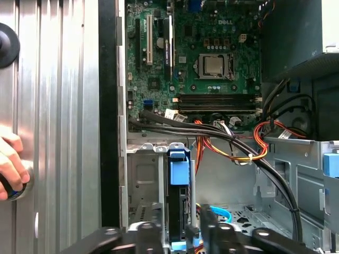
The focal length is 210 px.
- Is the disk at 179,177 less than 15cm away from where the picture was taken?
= nope
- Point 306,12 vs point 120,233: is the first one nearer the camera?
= nope
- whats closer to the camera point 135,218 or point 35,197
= point 135,218
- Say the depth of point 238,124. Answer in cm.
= 37.4
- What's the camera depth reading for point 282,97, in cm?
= 39.2
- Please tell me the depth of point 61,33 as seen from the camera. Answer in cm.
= 39.1
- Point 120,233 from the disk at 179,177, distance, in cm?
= 14.1
